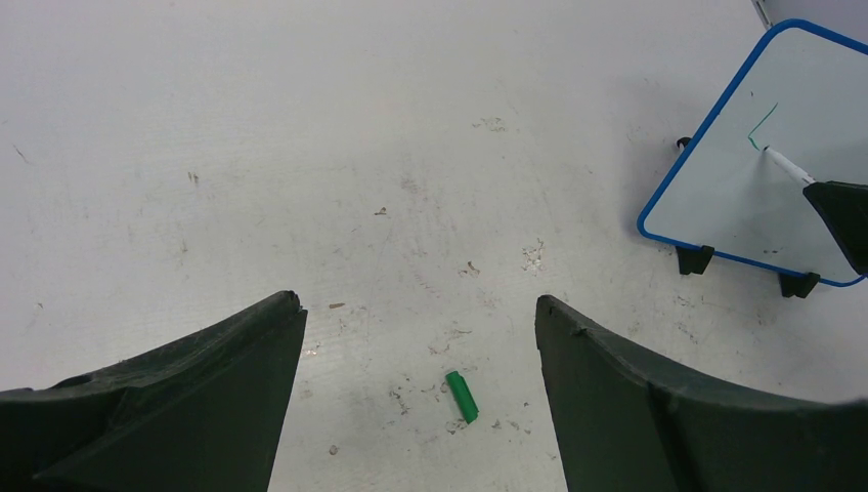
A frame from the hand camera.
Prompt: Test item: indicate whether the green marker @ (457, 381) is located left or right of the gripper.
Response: Right

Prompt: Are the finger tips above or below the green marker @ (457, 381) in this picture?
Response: Above

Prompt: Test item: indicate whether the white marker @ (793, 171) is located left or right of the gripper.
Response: Right

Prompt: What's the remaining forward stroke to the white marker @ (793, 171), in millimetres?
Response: Around 231 mm

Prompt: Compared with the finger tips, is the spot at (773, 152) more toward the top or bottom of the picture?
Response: Top

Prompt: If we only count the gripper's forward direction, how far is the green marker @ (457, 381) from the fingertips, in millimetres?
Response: Around 67 mm

